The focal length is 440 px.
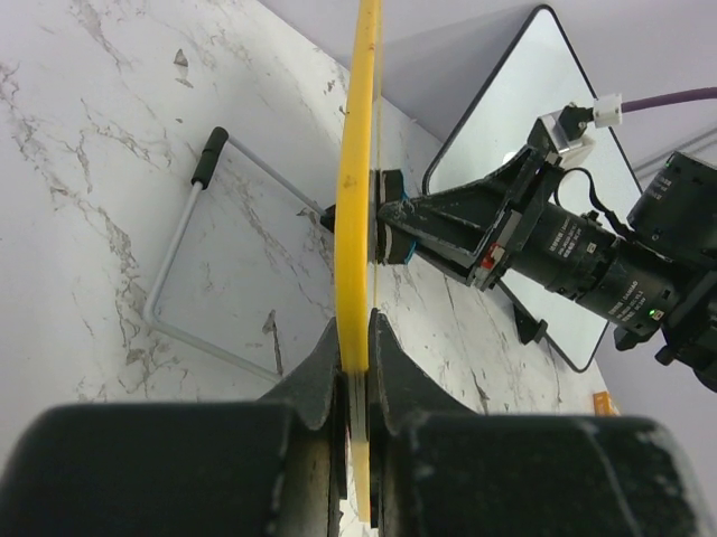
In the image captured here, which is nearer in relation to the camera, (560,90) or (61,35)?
(61,35)

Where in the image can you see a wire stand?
(171,250)

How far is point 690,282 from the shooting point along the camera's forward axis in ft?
0.923

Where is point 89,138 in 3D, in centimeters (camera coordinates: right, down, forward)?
(-14.5, -7.0, 22.9)

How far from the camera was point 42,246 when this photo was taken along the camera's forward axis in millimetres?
190

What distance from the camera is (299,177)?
358 mm

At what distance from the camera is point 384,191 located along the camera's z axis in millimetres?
328

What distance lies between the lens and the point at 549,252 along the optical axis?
30.1 cm

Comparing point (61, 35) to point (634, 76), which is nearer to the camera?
point (61, 35)

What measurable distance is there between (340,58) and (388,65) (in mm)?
66

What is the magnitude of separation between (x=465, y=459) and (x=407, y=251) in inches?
11.90

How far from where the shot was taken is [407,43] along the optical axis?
0.515 metres

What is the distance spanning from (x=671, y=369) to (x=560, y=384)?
1.059 ft

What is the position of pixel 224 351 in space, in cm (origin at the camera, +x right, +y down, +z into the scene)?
(-7.5, 4.4, 23.5)

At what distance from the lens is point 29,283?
0.181 meters

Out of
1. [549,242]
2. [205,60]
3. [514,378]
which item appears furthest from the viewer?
[514,378]

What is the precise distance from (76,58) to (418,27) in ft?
1.230

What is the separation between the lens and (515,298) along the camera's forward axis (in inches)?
21.25
